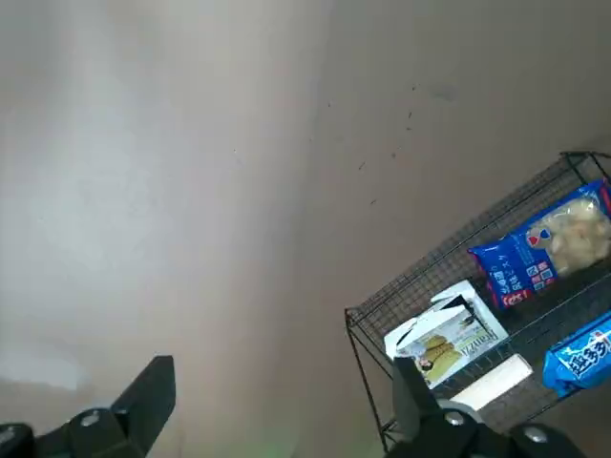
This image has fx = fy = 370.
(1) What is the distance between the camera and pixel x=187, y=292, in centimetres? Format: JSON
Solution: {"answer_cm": 60.9}
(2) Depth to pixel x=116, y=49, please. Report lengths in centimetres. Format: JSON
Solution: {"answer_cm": 54.2}
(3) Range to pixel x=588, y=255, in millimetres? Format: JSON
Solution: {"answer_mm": 510}
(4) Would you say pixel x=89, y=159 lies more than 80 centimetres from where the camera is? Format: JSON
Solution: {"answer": false}
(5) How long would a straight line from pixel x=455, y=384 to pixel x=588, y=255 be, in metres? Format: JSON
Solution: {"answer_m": 0.261}
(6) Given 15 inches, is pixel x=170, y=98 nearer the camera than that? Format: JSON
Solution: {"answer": false}
